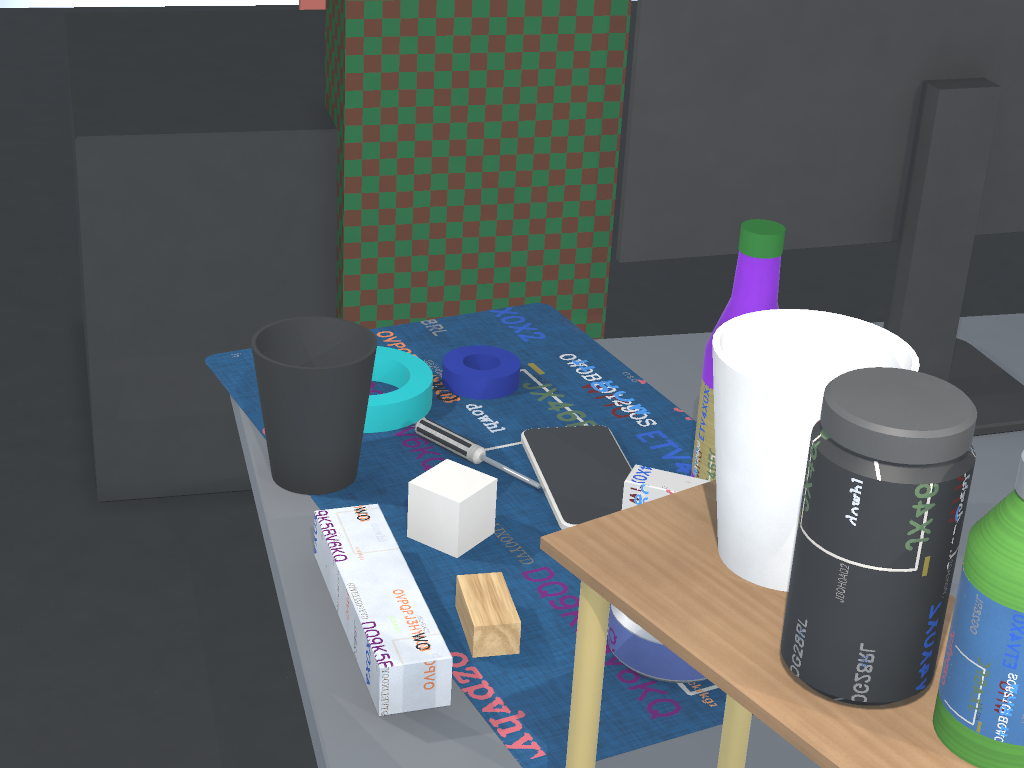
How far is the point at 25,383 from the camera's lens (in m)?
3.105

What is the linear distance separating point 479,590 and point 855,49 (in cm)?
51.6

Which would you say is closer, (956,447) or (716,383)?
(956,447)

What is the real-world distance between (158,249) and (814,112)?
1.466m

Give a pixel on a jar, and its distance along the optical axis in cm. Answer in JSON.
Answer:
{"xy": [878, 534], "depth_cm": 64.8}

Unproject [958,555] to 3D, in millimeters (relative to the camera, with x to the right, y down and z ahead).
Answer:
(323, 124, 1247)

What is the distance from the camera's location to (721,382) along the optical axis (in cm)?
73.6

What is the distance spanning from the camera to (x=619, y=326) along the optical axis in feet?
11.369

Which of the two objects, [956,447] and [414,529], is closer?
[956,447]

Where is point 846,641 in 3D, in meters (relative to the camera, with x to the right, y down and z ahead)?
(0.130, 0.100, 0.672)

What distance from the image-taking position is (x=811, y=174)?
135.1cm

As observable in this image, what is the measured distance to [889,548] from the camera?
2.132 feet

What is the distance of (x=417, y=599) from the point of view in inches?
43.02

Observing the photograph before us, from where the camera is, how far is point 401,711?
104.5 centimetres

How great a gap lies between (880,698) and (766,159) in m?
0.718

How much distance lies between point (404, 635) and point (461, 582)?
8.9 cm

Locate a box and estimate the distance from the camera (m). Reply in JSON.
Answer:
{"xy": [382, 611], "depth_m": 1.079}

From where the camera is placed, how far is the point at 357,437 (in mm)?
1272

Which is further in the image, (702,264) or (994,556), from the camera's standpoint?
(702,264)
